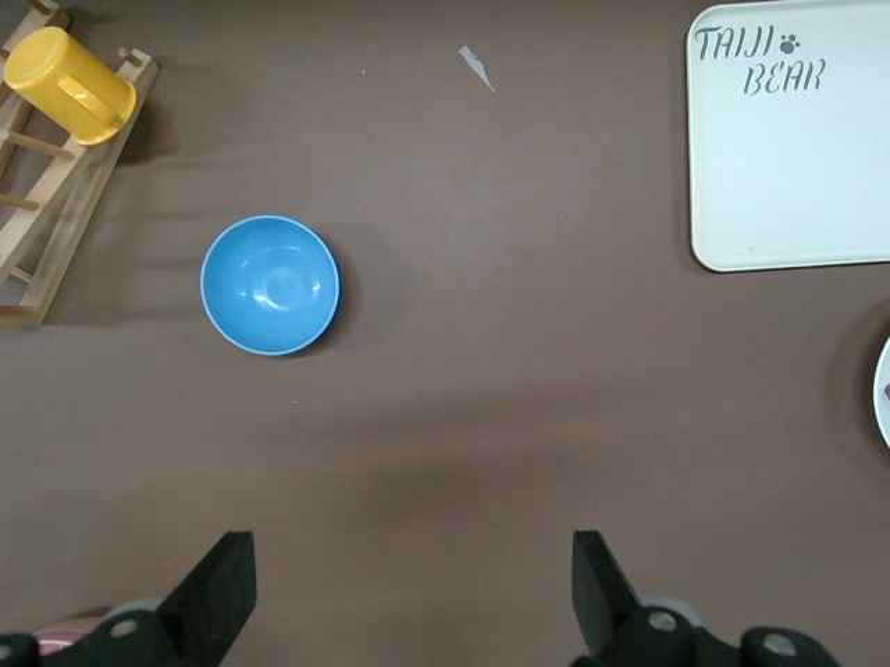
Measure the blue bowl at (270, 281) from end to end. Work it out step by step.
True size ≈ 13.5 cm
Edge pixels: (269, 216), (269, 355)
Size in pixels = 355 - 216 = 139 px
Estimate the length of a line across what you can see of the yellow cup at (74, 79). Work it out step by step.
True size ≈ 6.6 cm
Edge pixels: (46, 114), (93, 57)
Size in pixels = √((93 - 46)² + (114 - 57)²) = 74 px
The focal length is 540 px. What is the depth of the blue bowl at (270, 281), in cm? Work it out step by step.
Distance from the camera = focal length × true size / size in pixels = 540 × 13.5 / 139 = 52.4 cm
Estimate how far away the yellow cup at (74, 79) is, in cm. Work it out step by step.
Distance from the camera = focal length × true size / size in pixels = 540 × 6.6 / 74 = 48.2 cm
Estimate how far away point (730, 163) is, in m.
0.552
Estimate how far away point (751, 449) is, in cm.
57.6
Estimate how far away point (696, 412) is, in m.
0.573
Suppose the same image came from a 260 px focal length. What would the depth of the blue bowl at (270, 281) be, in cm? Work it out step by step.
Distance from the camera = focal length × true size / size in pixels = 260 × 13.5 / 139 = 25.3 cm
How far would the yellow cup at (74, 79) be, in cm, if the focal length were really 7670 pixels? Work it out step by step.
Distance from the camera = focal length × true size / size in pixels = 7670 × 6.6 / 74 = 684.1 cm
